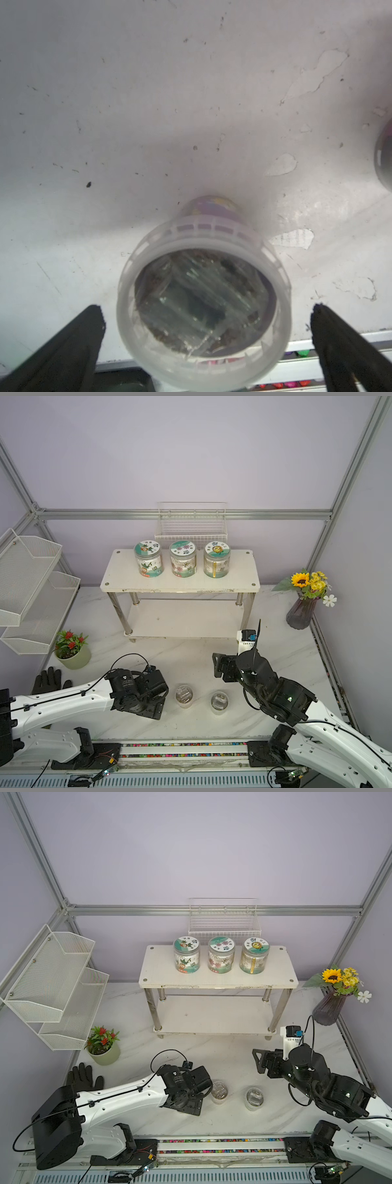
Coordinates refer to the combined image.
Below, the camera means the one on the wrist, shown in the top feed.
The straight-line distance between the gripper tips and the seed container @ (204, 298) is 14 mm.
